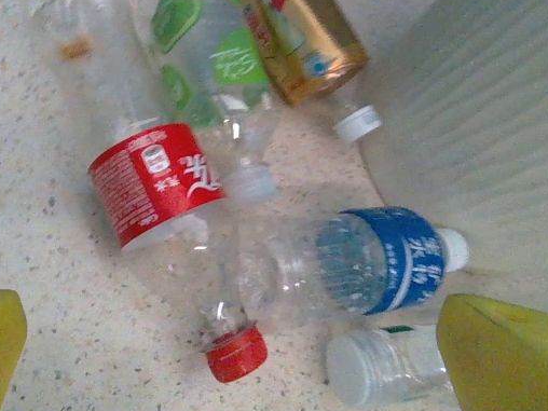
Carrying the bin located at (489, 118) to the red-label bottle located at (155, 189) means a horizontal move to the left in the frame.
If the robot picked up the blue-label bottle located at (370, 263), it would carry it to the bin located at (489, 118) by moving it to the right in the frame.
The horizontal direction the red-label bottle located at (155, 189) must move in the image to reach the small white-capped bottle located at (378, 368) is right.
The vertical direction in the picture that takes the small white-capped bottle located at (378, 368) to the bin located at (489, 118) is up.
